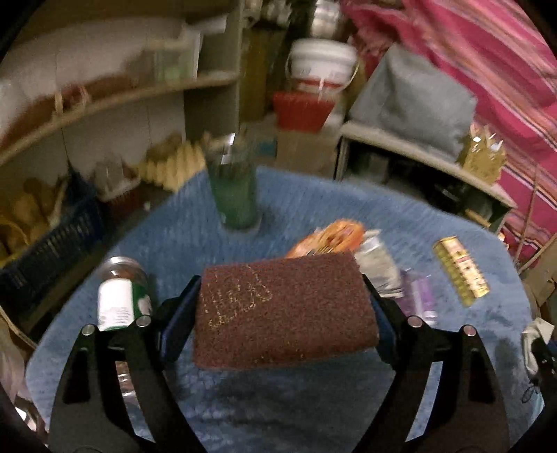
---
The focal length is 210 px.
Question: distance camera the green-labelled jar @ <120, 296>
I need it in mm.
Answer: 142 millimeters

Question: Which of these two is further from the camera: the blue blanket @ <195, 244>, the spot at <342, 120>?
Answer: The spot at <342, 120>

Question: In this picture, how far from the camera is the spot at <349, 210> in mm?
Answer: 331 millimeters

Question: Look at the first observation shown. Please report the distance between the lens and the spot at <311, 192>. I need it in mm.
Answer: 363 millimeters

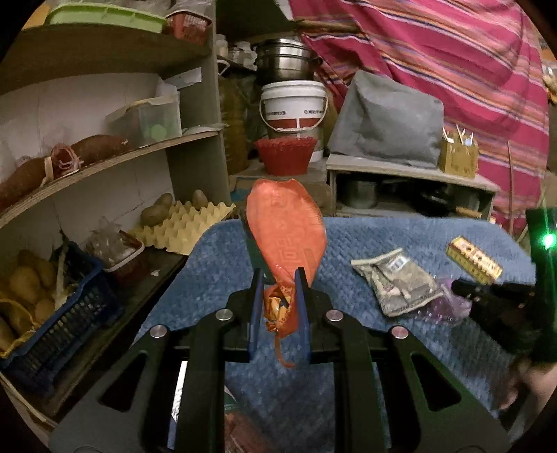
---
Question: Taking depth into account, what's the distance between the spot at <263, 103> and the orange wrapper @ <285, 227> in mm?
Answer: 896 millimeters

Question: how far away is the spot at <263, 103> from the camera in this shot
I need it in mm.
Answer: 866 millimeters

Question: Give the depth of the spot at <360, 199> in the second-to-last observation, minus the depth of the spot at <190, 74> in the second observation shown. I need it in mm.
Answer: -197 millimeters

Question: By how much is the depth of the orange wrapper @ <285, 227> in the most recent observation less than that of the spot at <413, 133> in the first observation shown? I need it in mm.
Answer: 469 millimeters

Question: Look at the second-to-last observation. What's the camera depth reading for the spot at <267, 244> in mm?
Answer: 277 millimeters

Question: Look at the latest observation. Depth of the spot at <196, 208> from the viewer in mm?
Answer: 714 millimeters

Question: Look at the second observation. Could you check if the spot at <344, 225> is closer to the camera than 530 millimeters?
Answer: Yes

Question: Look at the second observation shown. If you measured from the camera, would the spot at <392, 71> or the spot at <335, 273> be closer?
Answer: The spot at <335, 273>

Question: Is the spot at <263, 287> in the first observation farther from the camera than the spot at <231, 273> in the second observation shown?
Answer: No

